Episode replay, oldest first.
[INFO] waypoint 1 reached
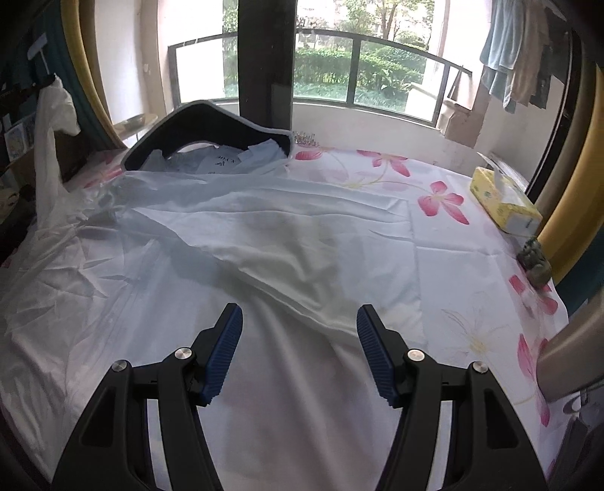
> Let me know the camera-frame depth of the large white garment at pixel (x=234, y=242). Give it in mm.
205 mm.
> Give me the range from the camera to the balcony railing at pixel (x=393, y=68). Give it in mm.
1237 mm.
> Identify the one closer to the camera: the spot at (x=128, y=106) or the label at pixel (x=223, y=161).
The label at pixel (x=223, y=161).
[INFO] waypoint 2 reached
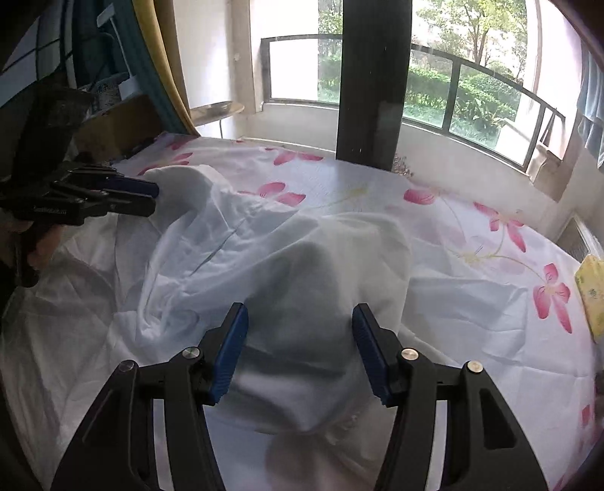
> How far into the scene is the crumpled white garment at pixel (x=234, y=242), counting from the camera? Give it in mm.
176 mm.
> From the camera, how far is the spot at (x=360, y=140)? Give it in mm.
344 mm.
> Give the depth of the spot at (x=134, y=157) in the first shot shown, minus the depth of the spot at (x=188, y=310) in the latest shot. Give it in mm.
135 mm.
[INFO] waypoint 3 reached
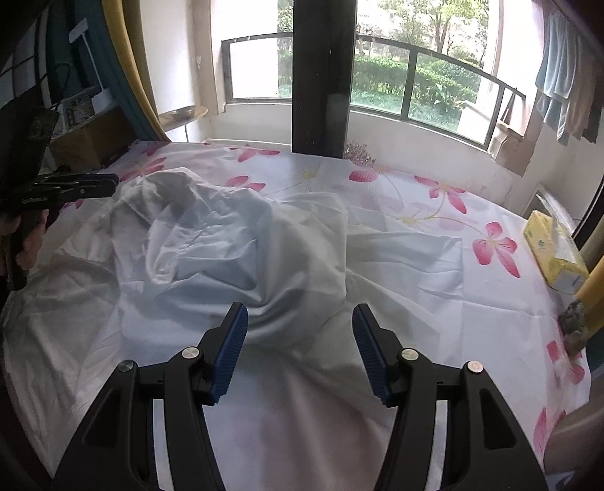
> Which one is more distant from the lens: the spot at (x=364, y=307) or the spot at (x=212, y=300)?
The spot at (x=212, y=300).
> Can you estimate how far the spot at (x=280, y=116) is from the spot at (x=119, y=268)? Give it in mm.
1790 mm.
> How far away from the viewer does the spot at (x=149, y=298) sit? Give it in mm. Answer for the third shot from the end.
165 mm.
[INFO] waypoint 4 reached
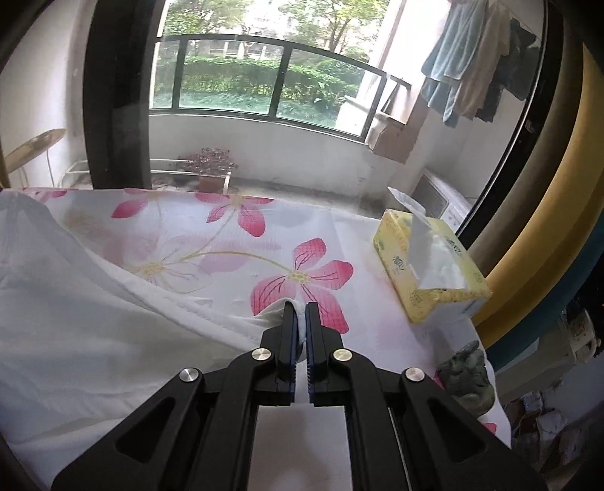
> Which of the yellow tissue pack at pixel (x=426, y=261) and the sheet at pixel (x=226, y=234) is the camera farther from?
The sheet.
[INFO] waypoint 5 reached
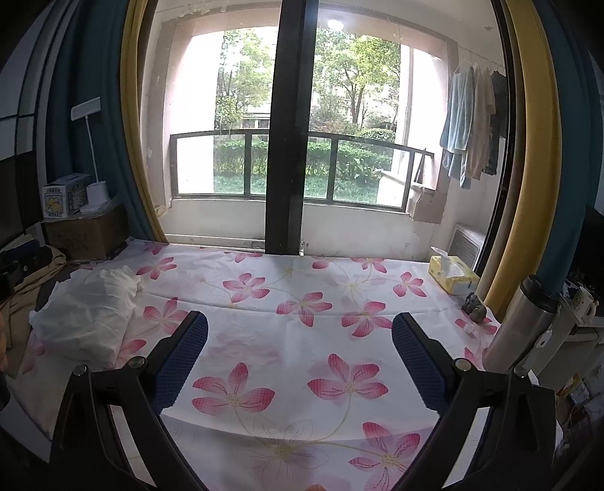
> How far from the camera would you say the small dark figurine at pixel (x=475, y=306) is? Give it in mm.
371 mm.
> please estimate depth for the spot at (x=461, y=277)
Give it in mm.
432 mm.
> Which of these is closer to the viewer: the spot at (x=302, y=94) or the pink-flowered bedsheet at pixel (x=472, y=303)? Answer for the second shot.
The pink-flowered bedsheet at pixel (x=472, y=303).
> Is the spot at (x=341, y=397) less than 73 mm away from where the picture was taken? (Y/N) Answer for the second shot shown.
N.
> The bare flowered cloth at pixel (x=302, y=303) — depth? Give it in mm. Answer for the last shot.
435 mm.
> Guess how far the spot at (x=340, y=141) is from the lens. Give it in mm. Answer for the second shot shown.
362 mm.
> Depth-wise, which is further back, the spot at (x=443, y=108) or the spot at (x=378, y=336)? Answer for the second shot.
The spot at (x=443, y=108).
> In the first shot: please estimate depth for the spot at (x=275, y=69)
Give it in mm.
331 mm.
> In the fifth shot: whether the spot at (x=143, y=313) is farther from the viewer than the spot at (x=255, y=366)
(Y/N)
Y.
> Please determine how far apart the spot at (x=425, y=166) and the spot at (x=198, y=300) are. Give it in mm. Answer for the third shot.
1818 mm.
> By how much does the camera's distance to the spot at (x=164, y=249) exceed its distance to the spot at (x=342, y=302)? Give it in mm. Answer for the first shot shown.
33 mm.
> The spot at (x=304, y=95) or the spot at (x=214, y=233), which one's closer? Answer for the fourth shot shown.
The spot at (x=214, y=233).
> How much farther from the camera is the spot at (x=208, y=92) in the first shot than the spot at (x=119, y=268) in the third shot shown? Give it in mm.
1287 mm.
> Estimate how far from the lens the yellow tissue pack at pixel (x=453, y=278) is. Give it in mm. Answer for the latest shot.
434 mm.
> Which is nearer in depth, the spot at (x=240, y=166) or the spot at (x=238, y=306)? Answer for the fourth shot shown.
The spot at (x=238, y=306).
